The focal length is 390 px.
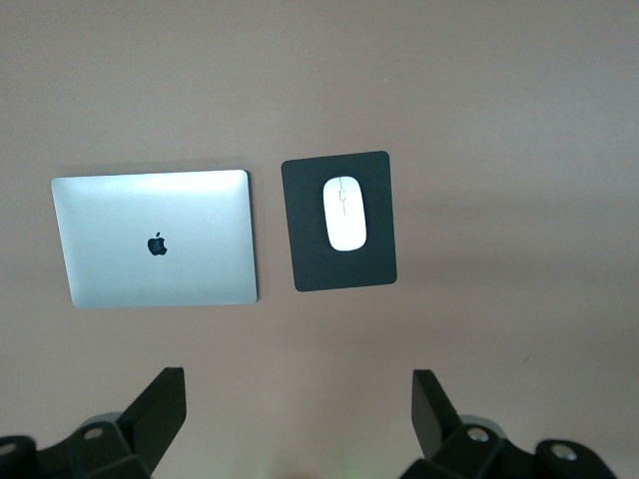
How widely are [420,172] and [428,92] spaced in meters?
0.116

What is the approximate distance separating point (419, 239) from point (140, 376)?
52.6 cm

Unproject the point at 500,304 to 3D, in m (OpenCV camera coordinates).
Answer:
(0.291, 0.100, 0.630)

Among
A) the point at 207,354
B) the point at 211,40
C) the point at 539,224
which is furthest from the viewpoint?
the point at 207,354

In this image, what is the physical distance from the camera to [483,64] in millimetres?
558

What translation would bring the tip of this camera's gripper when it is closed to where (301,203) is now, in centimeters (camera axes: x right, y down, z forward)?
(-2.3, -12.5, 43.6)

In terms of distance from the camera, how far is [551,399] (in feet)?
2.177

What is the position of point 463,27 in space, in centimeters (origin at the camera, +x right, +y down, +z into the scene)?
(20.2, -30.9, 54.8)

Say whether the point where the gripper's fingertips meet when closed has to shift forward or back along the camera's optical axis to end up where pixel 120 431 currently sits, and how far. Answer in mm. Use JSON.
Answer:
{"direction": "back", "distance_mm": 56}

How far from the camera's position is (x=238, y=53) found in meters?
0.558

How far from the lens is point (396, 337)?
2.113ft

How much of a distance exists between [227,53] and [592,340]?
2.427ft

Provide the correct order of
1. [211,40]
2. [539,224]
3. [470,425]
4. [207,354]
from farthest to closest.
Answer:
1. [207,354]
2. [539,224]
3. [211,40]
4. [470,425]

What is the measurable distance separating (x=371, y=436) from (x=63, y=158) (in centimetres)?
68.5

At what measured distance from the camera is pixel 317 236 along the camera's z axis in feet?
2.003

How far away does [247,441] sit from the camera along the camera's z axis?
0.686 metres

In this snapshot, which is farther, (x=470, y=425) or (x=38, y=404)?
(x=38, y=404)

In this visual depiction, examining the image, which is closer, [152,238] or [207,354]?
[152,238]

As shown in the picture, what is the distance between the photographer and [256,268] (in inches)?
24.45

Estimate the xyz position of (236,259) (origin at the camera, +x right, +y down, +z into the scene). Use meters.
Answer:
(-0.136, 0.025, 0.610)

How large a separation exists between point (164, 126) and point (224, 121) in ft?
0.300

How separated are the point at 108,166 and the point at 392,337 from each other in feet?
1.733

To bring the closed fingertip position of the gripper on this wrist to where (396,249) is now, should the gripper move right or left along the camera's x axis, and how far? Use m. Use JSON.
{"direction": "right", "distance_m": 0.128}

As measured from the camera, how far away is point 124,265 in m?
0.616

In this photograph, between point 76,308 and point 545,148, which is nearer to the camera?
point 545,148

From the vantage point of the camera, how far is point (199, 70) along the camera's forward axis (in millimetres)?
563

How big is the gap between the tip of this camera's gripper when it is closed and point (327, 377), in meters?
0.523
